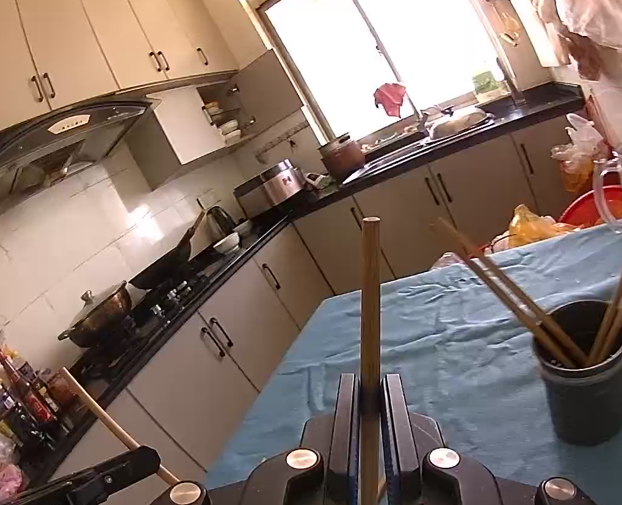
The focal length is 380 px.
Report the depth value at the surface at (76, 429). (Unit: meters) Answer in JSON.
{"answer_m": 0.77}

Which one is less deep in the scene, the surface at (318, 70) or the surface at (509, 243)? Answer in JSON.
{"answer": "surface at (509, 243)"}

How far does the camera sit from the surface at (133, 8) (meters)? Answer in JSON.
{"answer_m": 1.52}

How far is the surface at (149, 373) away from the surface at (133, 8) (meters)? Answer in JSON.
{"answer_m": 1.80}

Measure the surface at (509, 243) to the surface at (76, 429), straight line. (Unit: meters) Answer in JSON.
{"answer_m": 1.22}

